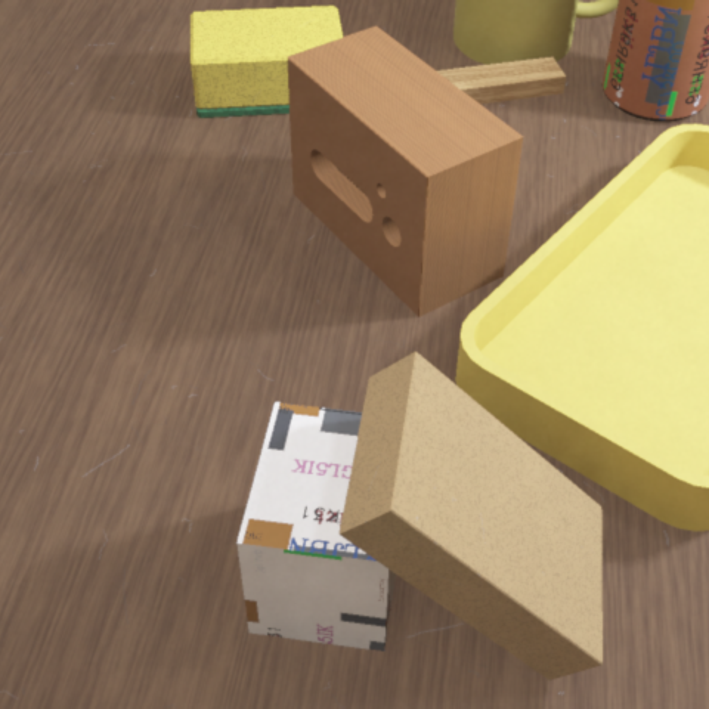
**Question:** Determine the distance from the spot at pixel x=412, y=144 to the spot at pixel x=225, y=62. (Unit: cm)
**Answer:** 19 centimetres

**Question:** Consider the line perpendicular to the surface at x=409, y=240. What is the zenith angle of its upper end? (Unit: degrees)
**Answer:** 90°

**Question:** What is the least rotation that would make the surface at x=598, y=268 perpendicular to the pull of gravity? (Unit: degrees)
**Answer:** 0°

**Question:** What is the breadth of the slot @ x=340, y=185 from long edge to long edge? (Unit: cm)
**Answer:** 2 centimetres

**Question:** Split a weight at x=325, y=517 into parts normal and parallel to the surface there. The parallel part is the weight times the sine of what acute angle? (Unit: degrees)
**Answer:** 0°

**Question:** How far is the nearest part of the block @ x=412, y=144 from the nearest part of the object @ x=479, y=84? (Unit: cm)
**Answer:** 6 centimetres

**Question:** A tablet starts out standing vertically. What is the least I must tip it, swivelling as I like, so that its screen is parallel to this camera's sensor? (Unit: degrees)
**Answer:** 46°

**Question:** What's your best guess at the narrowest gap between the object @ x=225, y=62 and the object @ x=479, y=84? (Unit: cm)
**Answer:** 5 centimetres

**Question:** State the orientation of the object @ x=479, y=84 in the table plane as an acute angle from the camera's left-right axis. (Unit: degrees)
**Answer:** 13°

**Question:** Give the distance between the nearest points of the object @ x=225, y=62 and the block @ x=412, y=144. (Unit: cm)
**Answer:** 5 centimetres

